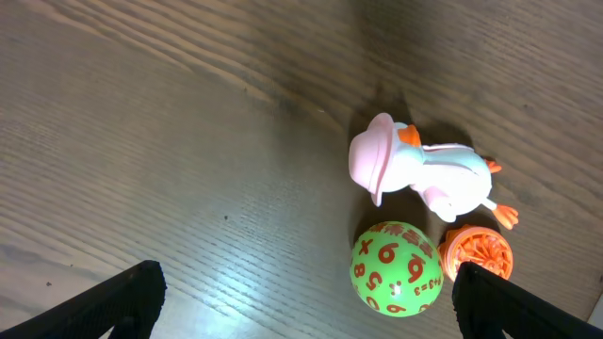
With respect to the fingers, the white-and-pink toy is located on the right.
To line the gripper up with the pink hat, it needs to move 49 millimetres to the right.
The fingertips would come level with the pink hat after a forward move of 129 millimetres.
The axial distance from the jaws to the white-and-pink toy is 124 millimetres.
